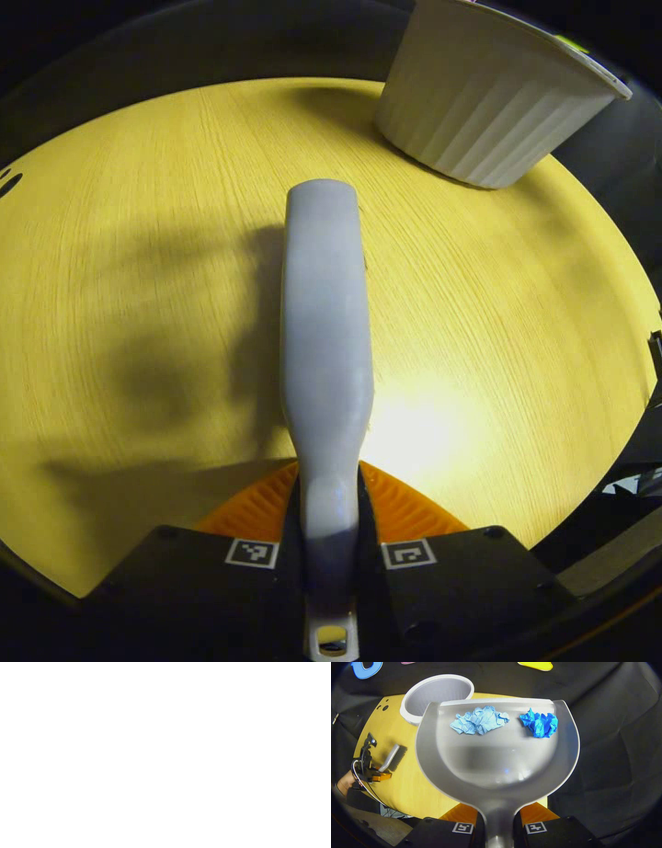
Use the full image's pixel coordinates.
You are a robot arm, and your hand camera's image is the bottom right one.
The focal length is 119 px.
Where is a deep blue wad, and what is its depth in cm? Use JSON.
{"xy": [539, 724], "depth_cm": 14.7}
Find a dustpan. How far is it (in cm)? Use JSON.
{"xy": [496, 753], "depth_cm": 15.4}
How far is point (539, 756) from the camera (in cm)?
14.8
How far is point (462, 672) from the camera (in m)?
0.43
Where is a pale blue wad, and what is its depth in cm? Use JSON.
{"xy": [479, 720], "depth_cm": 15.7}
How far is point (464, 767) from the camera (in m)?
0.15
